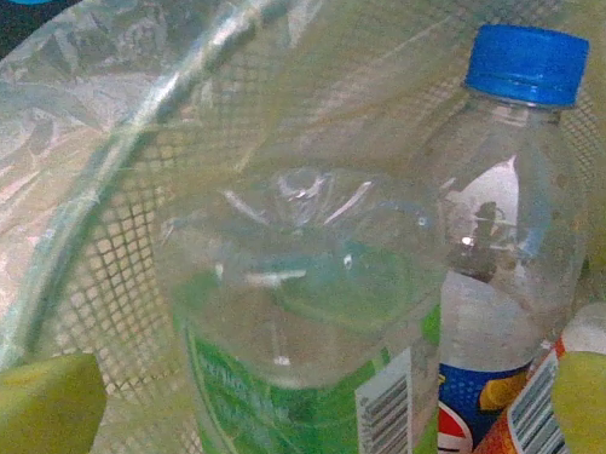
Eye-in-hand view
how far ahead along the gripper direction is the blue-capped bottle at <502, 171>
Answer in a sentence.
Answer:
Depth-wise, along the approach, the blue-capped bottle at <502, 171> lies in front of the fingers by 2.1 inches.
Which side would I find the blue-capped bottle at <502, 171> on relative to my fingers, left or right? Answer in a sentence.
Answer:
The blue-capped bottle at <502, 171> is positioned to the gripper's right.
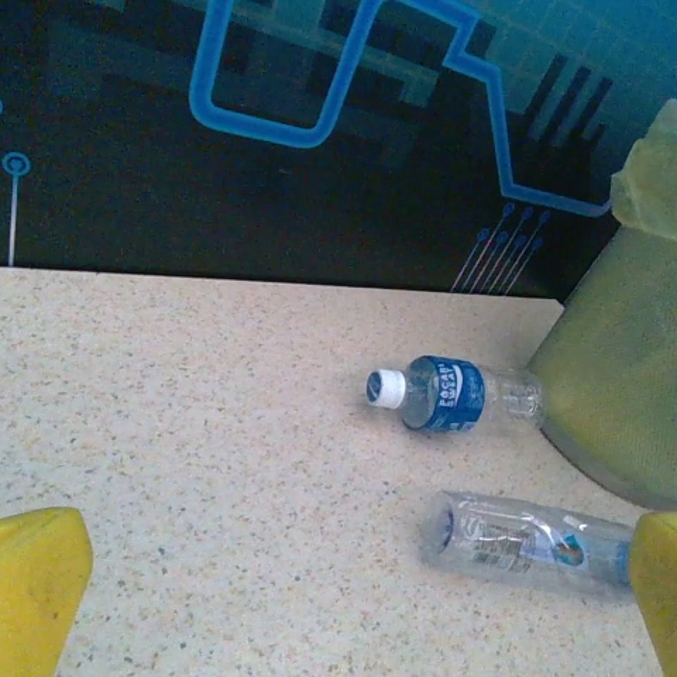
how far ahead along the gripper direction is the blue-labelled bottle at <442, 394>
Answer in a sentence.
Answer:
Depth-wise, along the approach, the blue-labelled bottle at <442, 394> lies in front of the fingers by 11.9 inches.
Which side would I find the blue-labelled bottle at <442, 394> on relative to my fingers, left or right? Answer in a sentence.
Answer:
The blue-labelled bottle at <442, 394> is positioned to the gripper's right.
